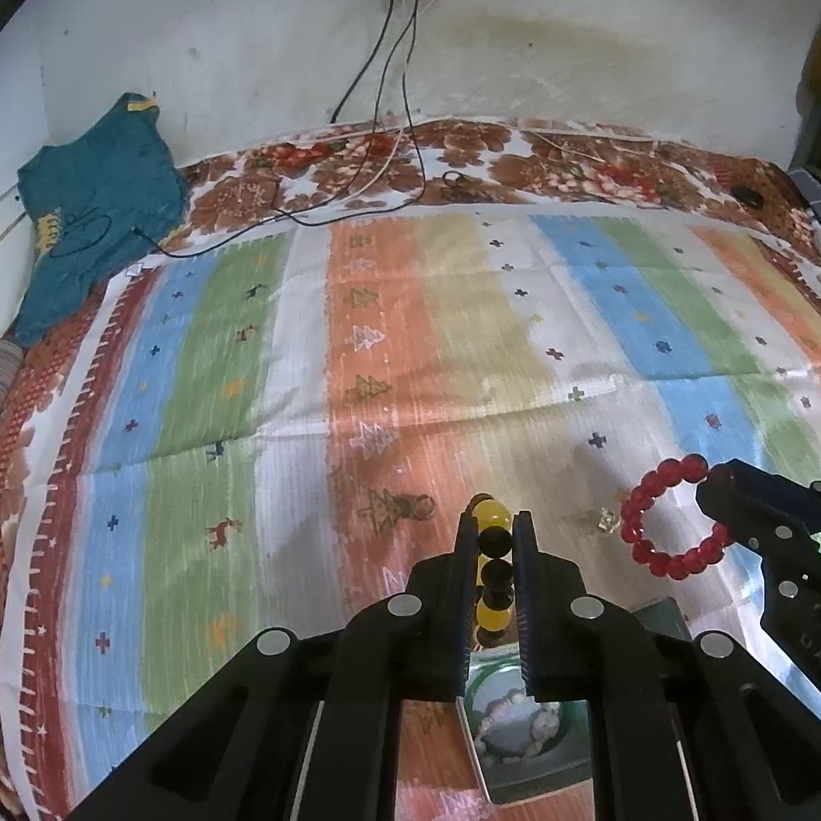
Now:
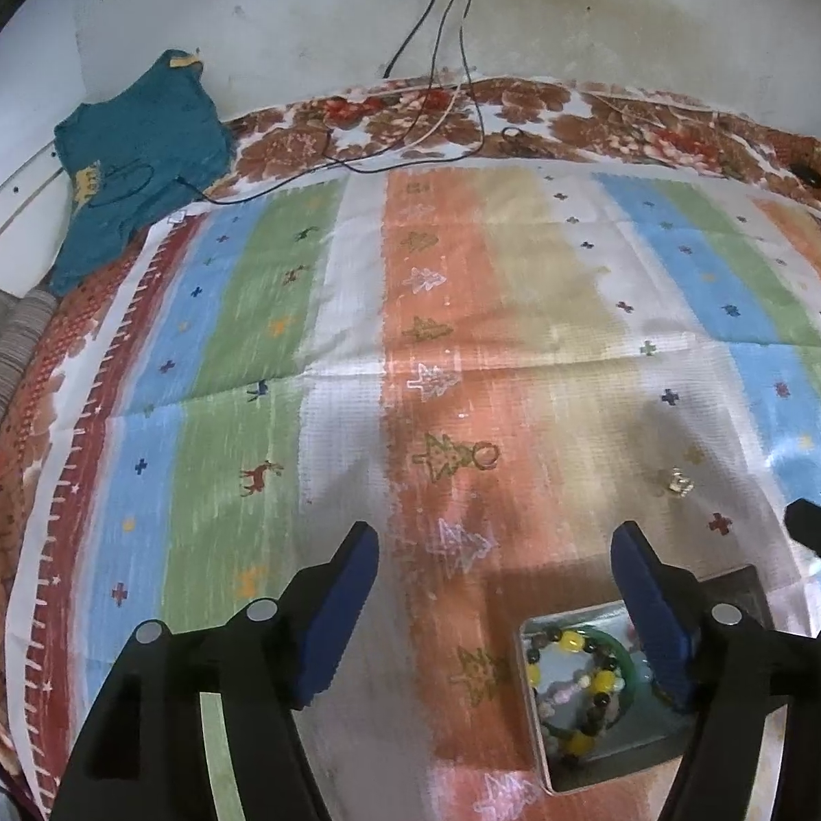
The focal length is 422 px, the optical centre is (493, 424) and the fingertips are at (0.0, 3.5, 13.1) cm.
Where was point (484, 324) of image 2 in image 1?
[421, 379]
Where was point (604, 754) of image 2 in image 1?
[549, 770]
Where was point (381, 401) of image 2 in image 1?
[327, 460]
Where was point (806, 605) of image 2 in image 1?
[741, 630]
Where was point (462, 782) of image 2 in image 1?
[420, 801]
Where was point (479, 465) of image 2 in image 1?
[417, 516]
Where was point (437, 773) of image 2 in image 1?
[396, 793]
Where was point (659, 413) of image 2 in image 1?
[587, 456]
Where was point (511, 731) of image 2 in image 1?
[460, 754]
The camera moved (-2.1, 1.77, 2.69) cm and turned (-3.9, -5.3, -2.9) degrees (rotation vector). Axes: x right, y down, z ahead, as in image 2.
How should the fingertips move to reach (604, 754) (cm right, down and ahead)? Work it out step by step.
Same point in image 1: (549, 770)
Lens distortion: too large to triangulate
Depth ~ 18.4 cm
Right of the camera ~ 6.4 cm
Down from the camera ~ 19.2 cm
Offset = (right, down, depth) - fingertips = (6.4, 19.2, 18.4) - (0.0, 3.5, 13.1) = (6.4, 15.7, 5.3) cm
Would the fingertips close on that exact spot? no
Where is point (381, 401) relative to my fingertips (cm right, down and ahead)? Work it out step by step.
Same point in image 1: (327, 460)
Lens distortion: too large to triangulate
Depth ~ 31.1 cm
Right of the camera ~ -8.5 cm
Down from the camera ~ -1.7 cm
Offset = (right, down, depth) - fingertips = (-8.5, -1.7, 31.1) - (0.0, 3.5, 13.1) = (-8.5, -5.2, 18.0) cm
Would the fingertips close on that exact spot? no
